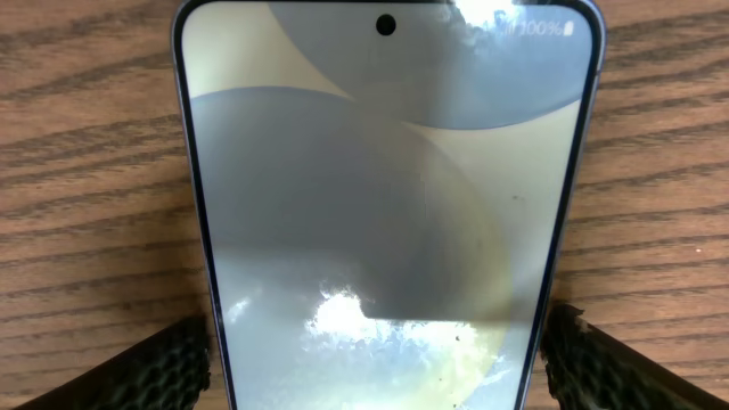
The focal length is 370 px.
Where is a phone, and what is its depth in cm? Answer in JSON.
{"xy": [385, 114], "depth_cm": 6.7}
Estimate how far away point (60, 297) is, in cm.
9.2
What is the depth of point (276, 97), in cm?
6.6
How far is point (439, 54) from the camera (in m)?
0.063
